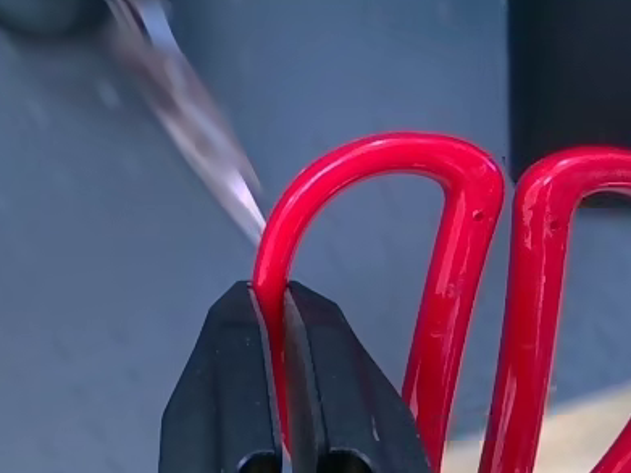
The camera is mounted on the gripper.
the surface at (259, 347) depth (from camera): 10.4 cm
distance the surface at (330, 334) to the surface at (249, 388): 1.9 cm
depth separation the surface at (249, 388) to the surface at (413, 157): 3.3 cm
